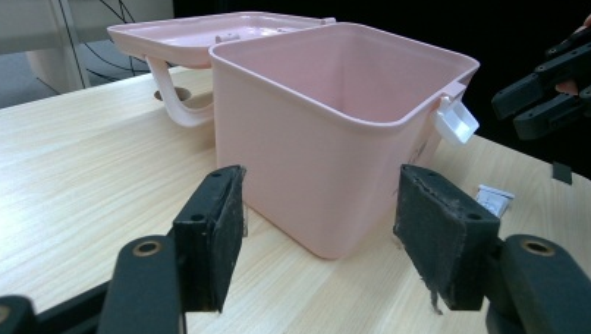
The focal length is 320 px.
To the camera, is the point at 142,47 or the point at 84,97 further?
the point at 84,97

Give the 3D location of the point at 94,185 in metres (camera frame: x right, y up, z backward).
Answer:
(-0.181, -0.017, -0.283)

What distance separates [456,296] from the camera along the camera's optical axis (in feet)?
0.239

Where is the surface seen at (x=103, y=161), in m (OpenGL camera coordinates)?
(-0.190, 0.005, -0.310)

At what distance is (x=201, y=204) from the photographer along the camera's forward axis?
0.076 meters

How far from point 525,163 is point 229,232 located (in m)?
0.464

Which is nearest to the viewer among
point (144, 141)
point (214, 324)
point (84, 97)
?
point (214, 324)

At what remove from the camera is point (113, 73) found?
1796 millimetres

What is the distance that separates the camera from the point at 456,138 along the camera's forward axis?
223 millimetres

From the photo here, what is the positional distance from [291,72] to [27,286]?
279 millimetres

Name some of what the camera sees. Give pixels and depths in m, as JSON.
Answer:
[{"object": "white latch", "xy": [456, 123], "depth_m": 0.231}, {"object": "box", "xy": [329, 144], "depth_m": 0.190}]

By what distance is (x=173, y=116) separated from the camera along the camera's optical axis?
0.314 metres

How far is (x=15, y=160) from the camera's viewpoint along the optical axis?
0.970ft

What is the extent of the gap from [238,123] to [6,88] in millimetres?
2002

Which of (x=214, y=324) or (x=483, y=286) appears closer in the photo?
(x=483, y=286)

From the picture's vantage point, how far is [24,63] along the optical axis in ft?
5.996

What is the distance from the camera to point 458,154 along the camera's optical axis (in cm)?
41.6

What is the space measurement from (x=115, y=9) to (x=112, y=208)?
147.7 centimetres
